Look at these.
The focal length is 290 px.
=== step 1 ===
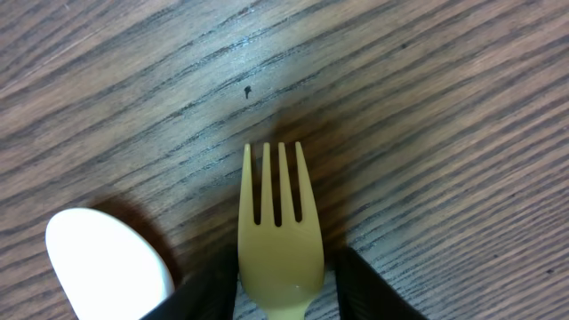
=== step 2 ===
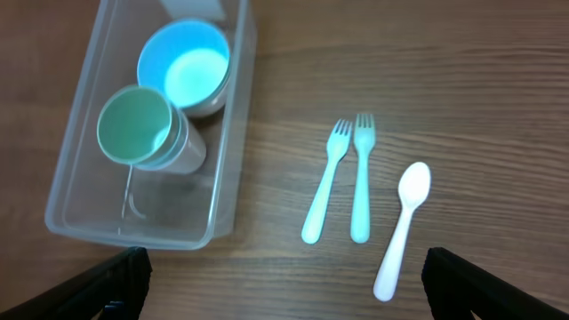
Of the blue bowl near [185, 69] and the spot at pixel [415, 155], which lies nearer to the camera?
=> That would be the spot at pixel [415, 155].
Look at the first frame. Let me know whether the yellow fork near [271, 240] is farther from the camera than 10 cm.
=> No.
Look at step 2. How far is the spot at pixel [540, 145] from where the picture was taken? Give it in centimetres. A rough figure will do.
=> About 33 cm from the camera.
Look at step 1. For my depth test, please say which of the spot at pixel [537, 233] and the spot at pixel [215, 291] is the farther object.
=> That's the spot at pixel [537, 233].
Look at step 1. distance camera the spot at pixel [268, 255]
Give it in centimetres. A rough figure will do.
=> 8 cm, roughly.
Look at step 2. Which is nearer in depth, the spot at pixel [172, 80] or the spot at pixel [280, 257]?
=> I'd say the spot at pixel [280, 257].
